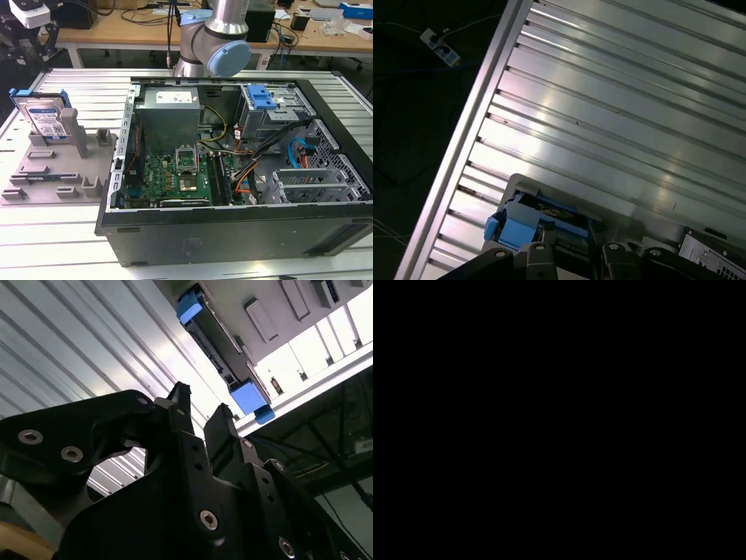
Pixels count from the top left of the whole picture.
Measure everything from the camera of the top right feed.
Point (578, 141) vs point (449, 65), which is nearer the lens? Reply in plain English. -> Point (578, 141) is in front.
Can you measure point (452, 153) to the white power strip at (440, 49) in mm? Reply in plain English. -> The distance is about 1053 mm.
What's the range from the camera to the white power strip at (440, 49) in mm? Reply in plain English. -> About 1176 mm.
